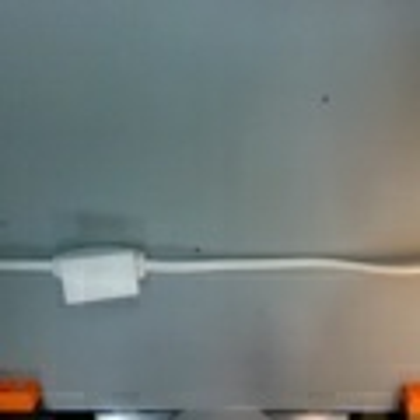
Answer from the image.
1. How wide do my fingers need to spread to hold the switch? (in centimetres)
3.3 cm.
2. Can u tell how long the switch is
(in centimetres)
5.4 cm.
